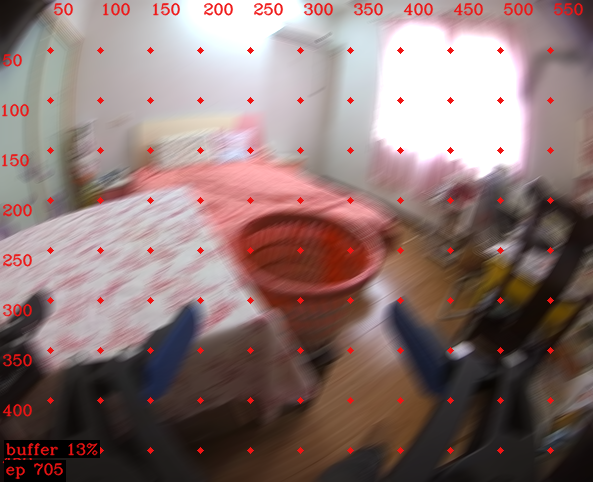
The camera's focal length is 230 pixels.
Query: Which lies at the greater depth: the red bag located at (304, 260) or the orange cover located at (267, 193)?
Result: orange cover
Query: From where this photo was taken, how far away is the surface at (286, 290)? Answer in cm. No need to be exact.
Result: 30
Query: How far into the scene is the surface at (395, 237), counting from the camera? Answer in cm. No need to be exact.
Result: 132
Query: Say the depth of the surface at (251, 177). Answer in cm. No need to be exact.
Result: 179
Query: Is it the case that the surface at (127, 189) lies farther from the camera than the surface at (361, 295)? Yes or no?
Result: yes
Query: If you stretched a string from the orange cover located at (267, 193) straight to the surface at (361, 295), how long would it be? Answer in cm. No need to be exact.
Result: 88
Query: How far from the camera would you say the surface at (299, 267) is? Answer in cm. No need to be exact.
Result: 58
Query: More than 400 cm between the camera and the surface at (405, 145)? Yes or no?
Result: no
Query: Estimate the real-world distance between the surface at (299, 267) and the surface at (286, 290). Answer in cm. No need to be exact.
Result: 29
